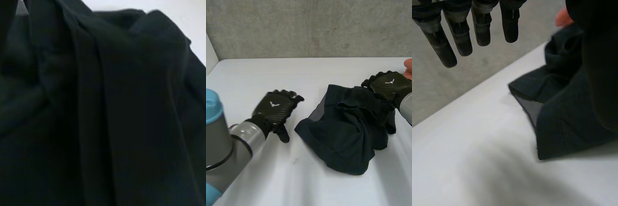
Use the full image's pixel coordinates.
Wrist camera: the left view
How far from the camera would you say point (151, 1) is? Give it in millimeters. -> It's 528 millimeters away.
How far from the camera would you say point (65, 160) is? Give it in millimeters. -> It's 201 millimeters away.
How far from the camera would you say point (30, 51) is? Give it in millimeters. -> It's 236 millimeters away.
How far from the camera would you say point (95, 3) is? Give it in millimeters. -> It's 446 millimeters away.
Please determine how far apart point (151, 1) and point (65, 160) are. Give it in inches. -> Looks like 15.7 inches.
